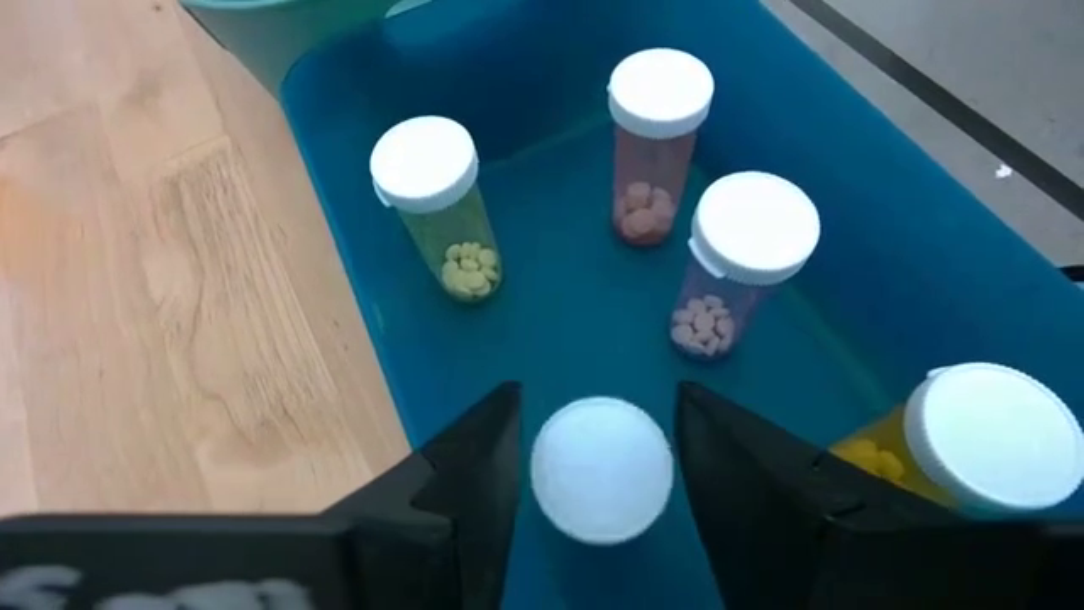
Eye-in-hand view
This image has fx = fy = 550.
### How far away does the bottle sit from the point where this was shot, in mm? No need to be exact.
97 mm

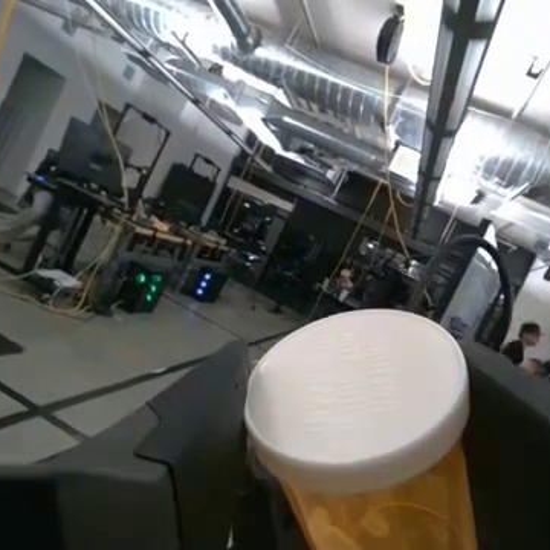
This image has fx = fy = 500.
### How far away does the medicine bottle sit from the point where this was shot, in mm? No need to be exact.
80 mm

